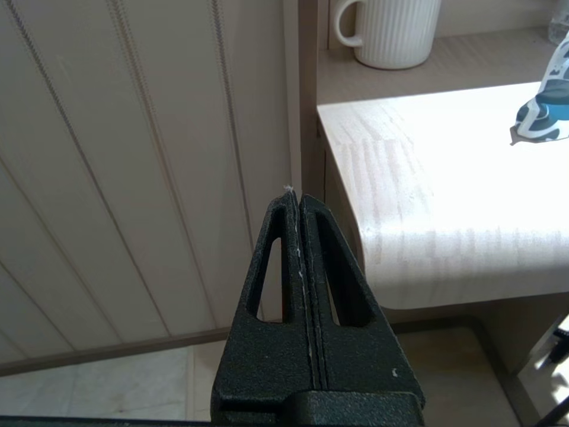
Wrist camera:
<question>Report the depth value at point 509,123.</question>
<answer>approx. 35.7 cm</answer>
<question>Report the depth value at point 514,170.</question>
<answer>approx. 31.3 cm</answer>
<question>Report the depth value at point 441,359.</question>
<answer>approx. 93.1 cm</answer>
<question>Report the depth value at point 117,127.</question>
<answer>approx. 54.8 cm</answer>
